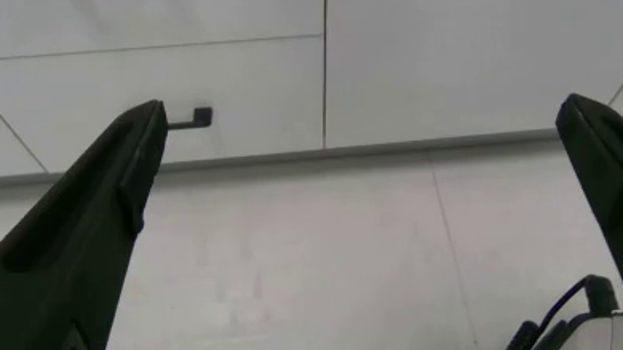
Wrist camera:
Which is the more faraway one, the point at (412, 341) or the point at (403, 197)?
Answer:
the point at (403, 197)
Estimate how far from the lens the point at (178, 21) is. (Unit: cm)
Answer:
50.9 cm
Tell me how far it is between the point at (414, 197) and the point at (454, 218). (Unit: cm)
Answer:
6.7 cm
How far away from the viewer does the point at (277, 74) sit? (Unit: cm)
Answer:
58.2 cm
